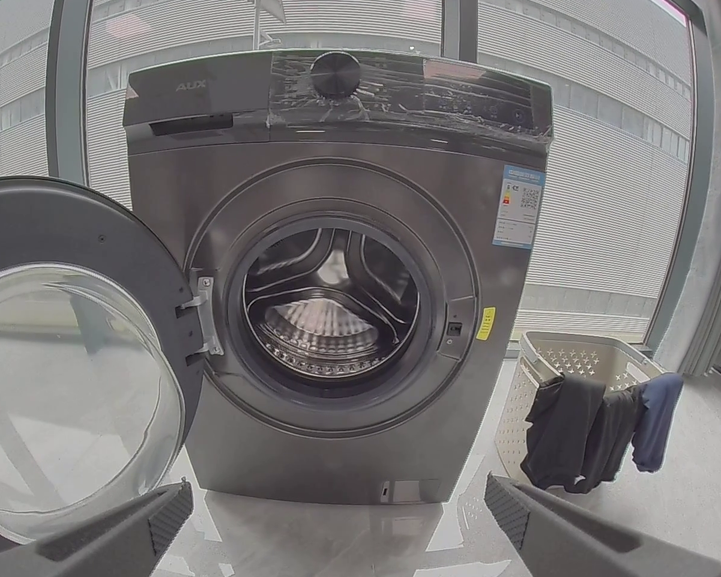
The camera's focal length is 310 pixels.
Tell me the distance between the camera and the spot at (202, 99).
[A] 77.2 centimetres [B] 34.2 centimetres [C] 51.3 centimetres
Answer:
[B] 34.2 centimetres
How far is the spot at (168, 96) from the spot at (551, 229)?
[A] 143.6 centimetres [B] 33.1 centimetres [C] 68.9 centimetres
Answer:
[A] 143.6 centimetres
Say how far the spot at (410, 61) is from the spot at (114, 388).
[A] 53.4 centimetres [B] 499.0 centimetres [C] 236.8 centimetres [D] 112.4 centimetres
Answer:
[A] 53.4 centimetres
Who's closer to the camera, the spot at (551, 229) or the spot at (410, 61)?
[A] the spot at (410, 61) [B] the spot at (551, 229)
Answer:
[A] the spot at (410, 61)
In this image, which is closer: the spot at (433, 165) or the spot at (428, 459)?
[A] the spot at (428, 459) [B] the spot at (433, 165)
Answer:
[B] the spot at (433, 165)
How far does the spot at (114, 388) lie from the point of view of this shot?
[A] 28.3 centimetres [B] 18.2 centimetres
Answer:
[A] 28.3 centimetres
